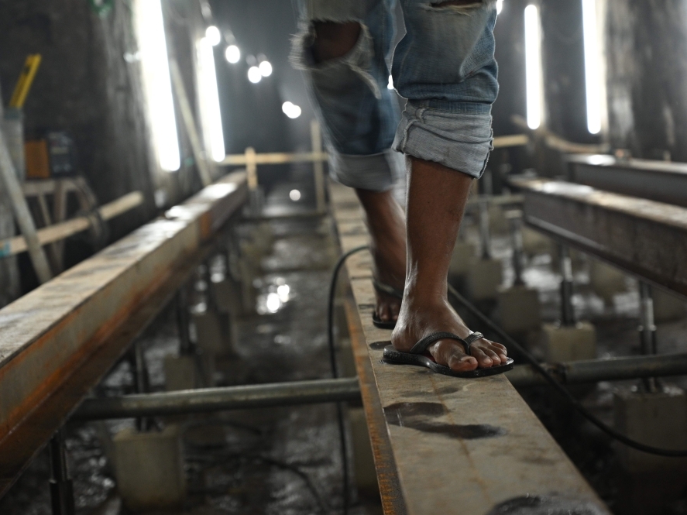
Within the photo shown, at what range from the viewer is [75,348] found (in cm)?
236

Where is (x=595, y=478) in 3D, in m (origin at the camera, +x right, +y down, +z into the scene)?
(1.17, 1.02, 3.56)

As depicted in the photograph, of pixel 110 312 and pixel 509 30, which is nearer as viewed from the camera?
pixel 110 312

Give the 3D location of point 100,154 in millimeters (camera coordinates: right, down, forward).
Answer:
(-1822, -772, 5726)

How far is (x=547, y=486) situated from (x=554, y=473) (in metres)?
0.04

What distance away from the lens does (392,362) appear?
165 centimetres

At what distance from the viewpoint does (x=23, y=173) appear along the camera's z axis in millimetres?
4486

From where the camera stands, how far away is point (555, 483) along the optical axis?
40.4 inches

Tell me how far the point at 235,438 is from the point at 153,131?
4.07 meters

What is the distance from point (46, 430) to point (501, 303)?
489cm

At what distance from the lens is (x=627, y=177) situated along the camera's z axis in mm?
4869

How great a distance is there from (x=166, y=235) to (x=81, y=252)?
62.9 inches

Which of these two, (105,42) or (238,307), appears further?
(238,307)

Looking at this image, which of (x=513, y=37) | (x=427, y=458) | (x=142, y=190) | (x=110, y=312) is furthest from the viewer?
(x=513, y=37)

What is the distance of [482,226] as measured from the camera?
7.37 metres

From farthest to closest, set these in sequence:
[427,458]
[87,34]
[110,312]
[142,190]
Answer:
[142,190] > [87,34] > [110,312] > [427,458]

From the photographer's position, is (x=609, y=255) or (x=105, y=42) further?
(x=105, y=42)

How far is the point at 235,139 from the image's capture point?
15542 mm

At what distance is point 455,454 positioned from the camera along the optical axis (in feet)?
3.73

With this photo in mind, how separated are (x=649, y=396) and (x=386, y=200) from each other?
6.84 feet

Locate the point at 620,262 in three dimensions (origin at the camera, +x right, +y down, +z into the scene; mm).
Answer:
(1187, 20, 3311)

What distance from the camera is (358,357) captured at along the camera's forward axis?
2.08m

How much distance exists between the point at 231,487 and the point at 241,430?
78cm
